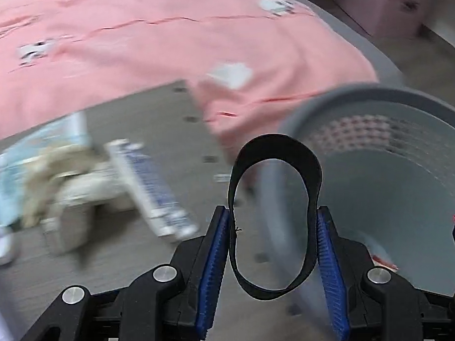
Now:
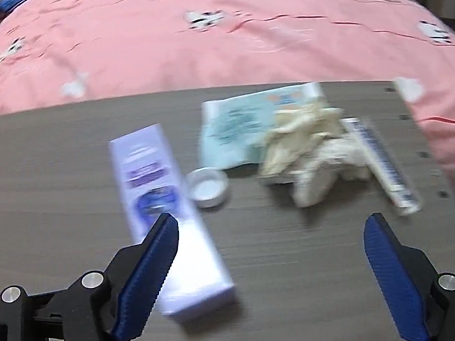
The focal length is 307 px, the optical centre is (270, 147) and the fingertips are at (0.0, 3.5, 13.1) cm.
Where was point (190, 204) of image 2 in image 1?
out of view
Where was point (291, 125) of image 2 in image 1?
[29, 175]
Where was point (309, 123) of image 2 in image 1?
[41, 170]
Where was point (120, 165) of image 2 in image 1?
out of view
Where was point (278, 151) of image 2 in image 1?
[32, 201]
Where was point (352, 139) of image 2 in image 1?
[109, 168]
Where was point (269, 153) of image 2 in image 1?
[28, 204]
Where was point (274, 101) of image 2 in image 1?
[35, 146]
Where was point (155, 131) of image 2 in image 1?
out of view
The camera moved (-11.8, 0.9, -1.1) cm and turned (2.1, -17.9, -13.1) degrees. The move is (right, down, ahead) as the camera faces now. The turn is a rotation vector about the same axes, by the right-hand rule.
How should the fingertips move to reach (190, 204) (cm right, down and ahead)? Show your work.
Same point in image 1: out of view, so can't triangulate
Depth by eye ≈ 19.1 cm
Right of the camera ≈ -5.2 cm
Down from the camera ≈ 3.7 cm
From the fingertips = (right, down, depth) - fingertips = (-5.2, 3.7, 19.1) - (0.0, 3.5, 13.1) = (-5.2, 0.2, 6.0) cm
Would the fingertips close on that exact spot? no
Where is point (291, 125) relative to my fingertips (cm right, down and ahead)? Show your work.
Same point in image 1: (29, 175)
Lens distortion: too large to triangulate
Depth by eye ≈ 20.7 cm
Right of the camera = (x - centre x) * depth / focal length = (291 - 270) * 20.7 / 307 = 1.4 cm
Down from the camera = (y - centre y) * depth / focal length = (125 - 147) * 20.7 / 307 = -1.5 cm
From the fingertips = (right, down, depth) - fingertips = (1.4, -1.5, 20.7) - (0.0, 3.5, 13.1) = (1.4, -5.0, 7.6) cm
Would the fingertips close on that exact spot? no
